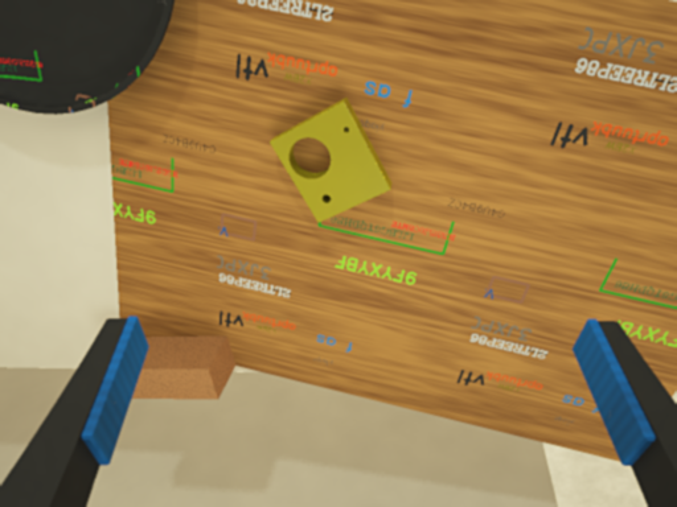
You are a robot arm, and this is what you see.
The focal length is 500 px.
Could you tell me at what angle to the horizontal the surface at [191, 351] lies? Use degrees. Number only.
90
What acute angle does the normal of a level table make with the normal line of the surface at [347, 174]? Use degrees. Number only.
0
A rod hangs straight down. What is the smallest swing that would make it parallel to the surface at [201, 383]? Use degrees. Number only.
90
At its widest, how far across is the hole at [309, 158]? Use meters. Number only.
0.035
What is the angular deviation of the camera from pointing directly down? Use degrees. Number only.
30
